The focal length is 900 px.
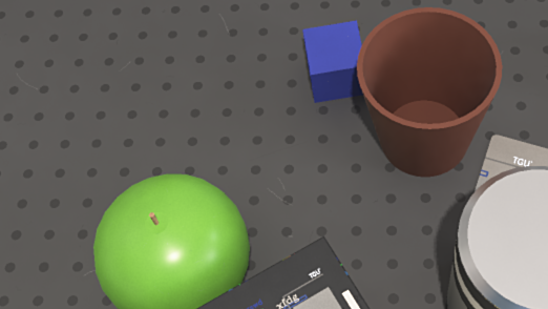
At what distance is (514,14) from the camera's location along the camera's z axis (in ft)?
1.885

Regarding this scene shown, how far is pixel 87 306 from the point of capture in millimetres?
517

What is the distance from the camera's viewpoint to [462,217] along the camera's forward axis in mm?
401

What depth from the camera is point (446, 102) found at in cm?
54.2

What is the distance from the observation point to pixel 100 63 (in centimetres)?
59.3

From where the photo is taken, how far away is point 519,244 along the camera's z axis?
15.31 inches

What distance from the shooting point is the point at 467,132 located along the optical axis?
47.6 cm

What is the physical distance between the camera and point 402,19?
19.26 inches
